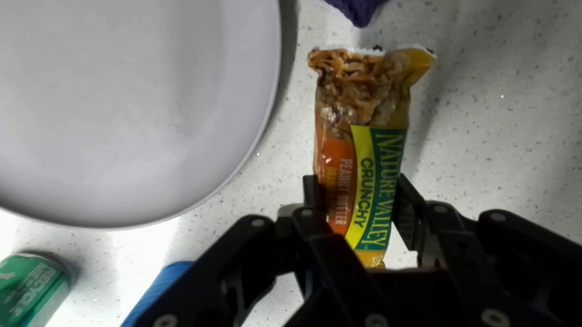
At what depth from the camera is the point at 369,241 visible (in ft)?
0.504

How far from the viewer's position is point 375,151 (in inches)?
5.43

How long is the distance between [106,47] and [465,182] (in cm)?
24.4

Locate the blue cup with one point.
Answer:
(156, 290)

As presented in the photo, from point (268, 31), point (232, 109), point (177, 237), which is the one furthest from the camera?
point (177, 237)

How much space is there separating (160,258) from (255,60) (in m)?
0.181

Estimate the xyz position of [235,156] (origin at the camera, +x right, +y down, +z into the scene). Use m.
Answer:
(-0.037, -0.005, 0.212)

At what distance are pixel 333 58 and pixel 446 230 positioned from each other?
7.5 centimetres

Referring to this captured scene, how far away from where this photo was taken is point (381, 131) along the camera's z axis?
0.134m

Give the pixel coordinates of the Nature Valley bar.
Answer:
[364,149]

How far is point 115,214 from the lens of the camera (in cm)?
23.7

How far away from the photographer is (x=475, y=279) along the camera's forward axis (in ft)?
0.277

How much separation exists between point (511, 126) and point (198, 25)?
198mm

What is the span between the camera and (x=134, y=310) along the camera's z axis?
0.225 metres

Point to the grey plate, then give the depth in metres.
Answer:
[137,114], 0.215 metres

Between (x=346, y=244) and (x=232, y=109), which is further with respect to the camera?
(x=232, y=109)

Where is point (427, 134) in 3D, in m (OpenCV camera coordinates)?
(0.085, -0.019, 0.213)

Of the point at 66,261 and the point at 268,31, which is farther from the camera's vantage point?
the point at 66,261

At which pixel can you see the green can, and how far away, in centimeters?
(31, 290), 24.5 centimeters

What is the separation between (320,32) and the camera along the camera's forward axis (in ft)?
0.618

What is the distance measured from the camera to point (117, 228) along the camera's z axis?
23.6cm
